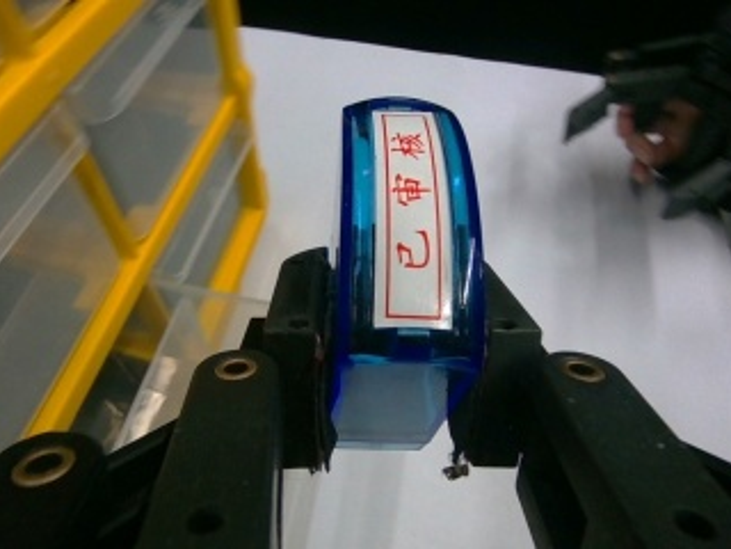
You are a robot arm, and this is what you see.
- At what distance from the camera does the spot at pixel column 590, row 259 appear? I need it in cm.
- About 38.2 cm.
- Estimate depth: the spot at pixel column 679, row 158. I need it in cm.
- About 39.3 cm.
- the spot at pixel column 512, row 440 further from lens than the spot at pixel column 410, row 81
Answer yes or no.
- No.
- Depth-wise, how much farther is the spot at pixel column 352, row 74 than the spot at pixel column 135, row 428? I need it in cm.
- About 30.1 cm.
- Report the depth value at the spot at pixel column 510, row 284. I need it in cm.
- About 36.5 cm.
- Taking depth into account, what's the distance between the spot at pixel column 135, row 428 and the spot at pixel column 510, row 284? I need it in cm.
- About 26.6 cm.
